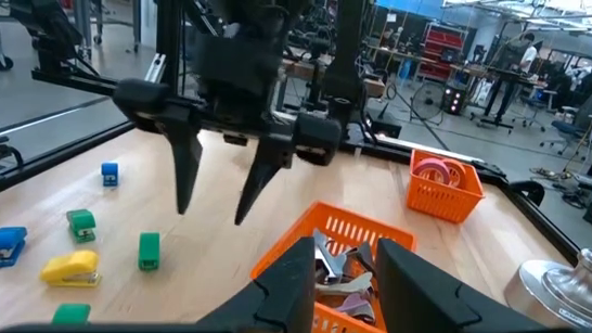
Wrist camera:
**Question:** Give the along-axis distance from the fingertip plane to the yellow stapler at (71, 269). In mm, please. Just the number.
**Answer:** 136

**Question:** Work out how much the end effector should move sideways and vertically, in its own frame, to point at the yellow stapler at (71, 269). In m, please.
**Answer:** 0.201 to the left; 0.094 down

